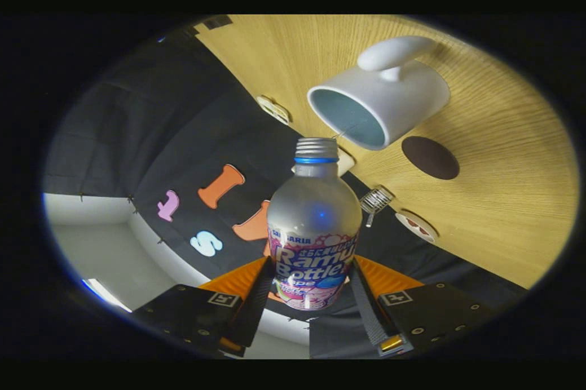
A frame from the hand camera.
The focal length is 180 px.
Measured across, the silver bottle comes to 5.9 cm.
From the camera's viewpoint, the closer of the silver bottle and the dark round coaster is the silver bottle.
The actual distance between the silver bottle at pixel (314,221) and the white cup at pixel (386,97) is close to 9.2 cm.
